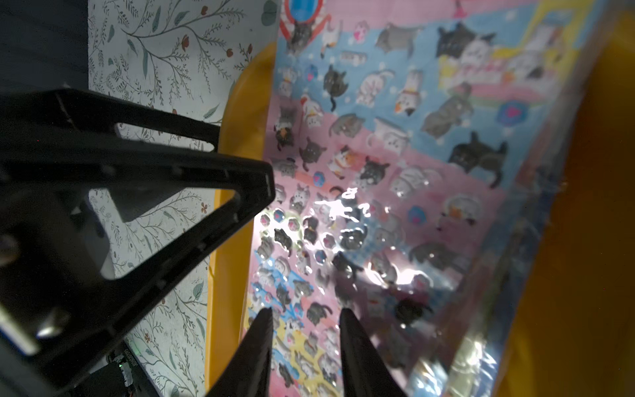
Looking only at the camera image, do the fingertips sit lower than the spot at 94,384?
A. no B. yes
A
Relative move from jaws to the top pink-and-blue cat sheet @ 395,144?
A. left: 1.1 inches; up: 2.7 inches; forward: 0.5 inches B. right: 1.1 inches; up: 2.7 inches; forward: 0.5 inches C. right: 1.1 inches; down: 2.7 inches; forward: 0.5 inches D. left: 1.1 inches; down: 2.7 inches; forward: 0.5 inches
B
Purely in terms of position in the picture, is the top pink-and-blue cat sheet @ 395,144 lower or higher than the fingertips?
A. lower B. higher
B
